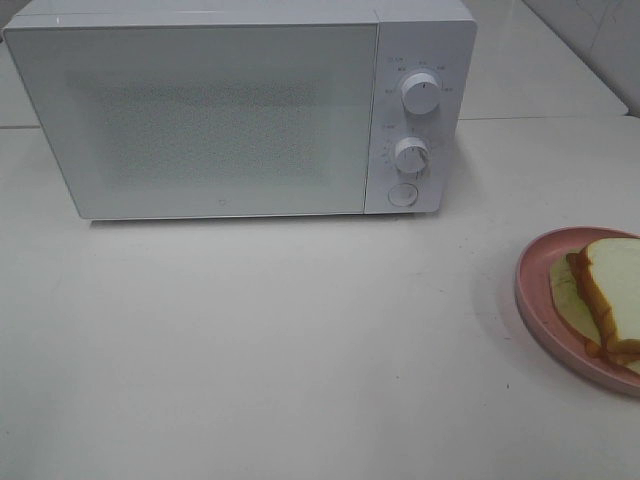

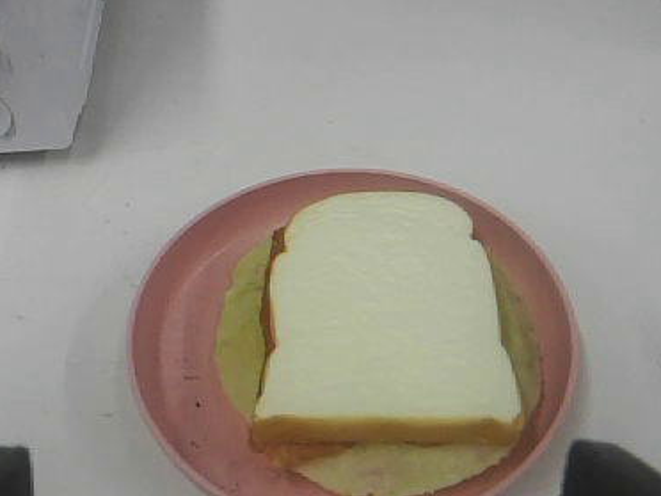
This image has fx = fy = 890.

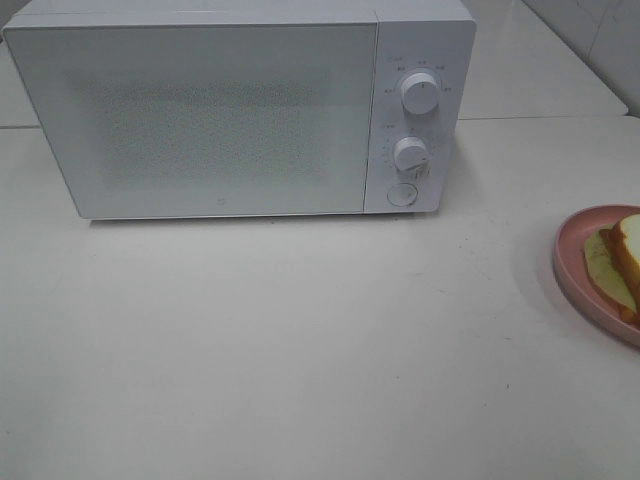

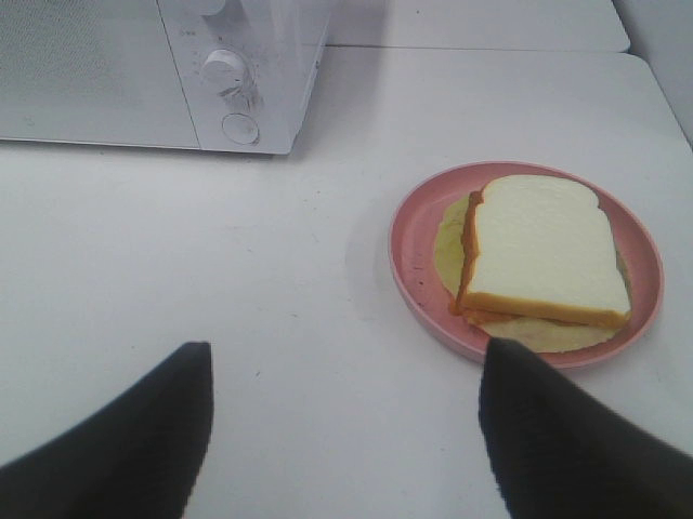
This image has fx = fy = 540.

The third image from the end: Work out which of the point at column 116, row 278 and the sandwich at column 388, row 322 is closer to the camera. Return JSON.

{"result": "sandwich at column 388, row 322"}

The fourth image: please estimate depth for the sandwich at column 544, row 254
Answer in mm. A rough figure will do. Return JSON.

{"result_mm": 395}

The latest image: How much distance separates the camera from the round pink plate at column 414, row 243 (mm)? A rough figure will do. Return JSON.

{"result_mm": 460}

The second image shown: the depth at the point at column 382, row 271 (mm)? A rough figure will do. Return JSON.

{"result_mm": 410}

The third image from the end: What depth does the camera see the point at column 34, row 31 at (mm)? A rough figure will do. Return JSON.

{"result_mm": 463}

